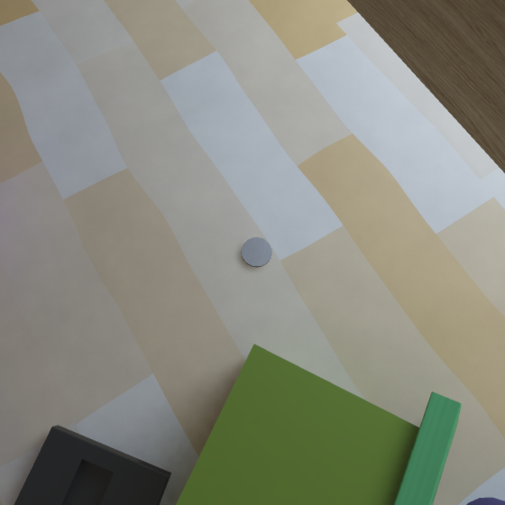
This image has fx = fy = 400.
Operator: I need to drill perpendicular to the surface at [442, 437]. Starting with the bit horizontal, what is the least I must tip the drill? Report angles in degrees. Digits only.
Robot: 64
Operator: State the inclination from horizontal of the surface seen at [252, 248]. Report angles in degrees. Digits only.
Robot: 0
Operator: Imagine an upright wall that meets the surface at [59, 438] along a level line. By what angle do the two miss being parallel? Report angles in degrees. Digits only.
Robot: 90
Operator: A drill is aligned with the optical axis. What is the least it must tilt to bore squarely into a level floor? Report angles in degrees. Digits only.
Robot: 18
